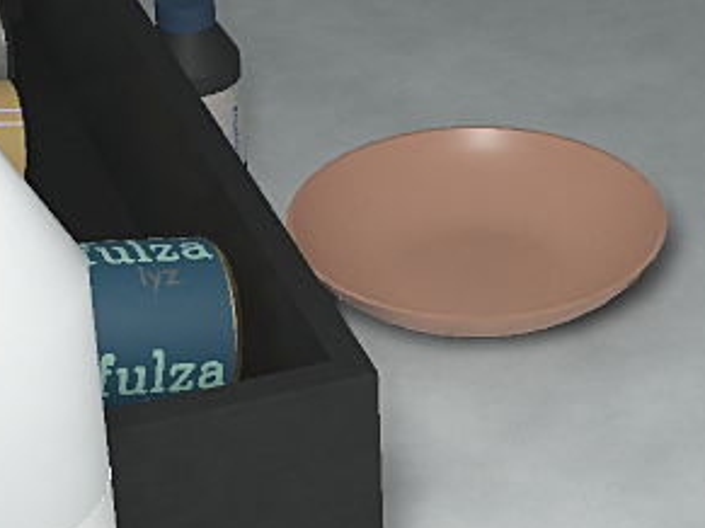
The z-distance from the camera to the bowl at pixel 476,228 is 48.5 inches.
The distance separating the bowl at pixel 476,228 and point 141,306 is roughly 11.7 inches.
Point 61,308 is at a depth of 29.6 inches.
Point 403,204 appears at a camera distance of 48.8 inches.
The estimated distance from point 403,204 to point 311,458 is 12.9 inches.
The Euclidean distance from point 61,308 to point 575,262 measures 19.4 inches.
The estimated depth of point 141,306 from the camera is 38.4 inches.
